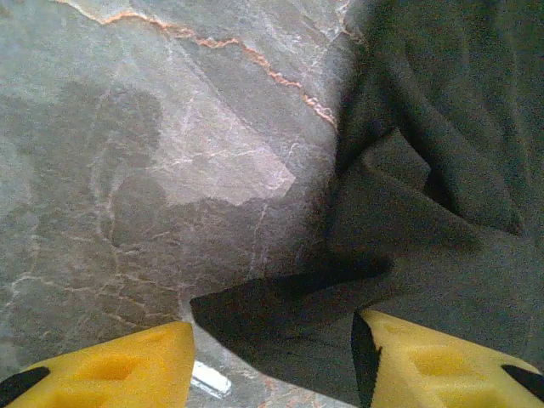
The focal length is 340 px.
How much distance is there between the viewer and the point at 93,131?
8.1 centimetres

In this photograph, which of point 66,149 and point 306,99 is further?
point 306,99

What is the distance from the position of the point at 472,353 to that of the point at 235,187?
0.070m

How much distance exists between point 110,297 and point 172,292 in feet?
0.055

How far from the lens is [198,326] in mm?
103

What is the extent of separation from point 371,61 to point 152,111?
0.239 ft

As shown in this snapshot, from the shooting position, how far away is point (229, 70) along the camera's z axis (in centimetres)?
9.3

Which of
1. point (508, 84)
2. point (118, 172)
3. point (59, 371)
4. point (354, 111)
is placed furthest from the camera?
point (508, 84)

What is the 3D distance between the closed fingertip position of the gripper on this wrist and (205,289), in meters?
0.024

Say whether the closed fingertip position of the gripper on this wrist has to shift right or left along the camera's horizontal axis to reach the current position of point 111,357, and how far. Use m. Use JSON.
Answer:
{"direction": "left", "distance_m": 0.034}

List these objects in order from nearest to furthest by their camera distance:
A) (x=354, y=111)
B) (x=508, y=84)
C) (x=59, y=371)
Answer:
(x=59, y=371) < (x=354, y=111) < (x=508, y=84)

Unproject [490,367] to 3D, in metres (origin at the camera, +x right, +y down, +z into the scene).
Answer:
(0.041, 0.030, 0.061)

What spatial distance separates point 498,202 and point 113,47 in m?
0.153

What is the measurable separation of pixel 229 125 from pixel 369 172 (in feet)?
0.154

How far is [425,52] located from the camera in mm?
118

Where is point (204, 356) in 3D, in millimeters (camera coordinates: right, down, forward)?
(-20, 48, 106)

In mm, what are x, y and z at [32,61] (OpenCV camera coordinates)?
(-52, -32, 74)

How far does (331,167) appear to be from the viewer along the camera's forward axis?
114 millimetres

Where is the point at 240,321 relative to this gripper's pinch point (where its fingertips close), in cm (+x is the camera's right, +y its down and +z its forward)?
(-1.0, 0.2, 1.1)

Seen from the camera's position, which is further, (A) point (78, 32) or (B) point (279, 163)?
(B) point (279, 163)

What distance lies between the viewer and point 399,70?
0.108 m

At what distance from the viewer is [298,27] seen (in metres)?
0.100

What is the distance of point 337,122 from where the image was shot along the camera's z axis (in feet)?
0.367

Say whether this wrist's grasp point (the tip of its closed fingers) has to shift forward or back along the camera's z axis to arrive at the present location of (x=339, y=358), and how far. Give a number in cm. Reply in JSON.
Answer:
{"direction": "forward", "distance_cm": 2.6}

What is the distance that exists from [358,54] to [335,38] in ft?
0.034

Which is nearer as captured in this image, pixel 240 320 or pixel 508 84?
pixel 240 320

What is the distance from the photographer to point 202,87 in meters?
0.091
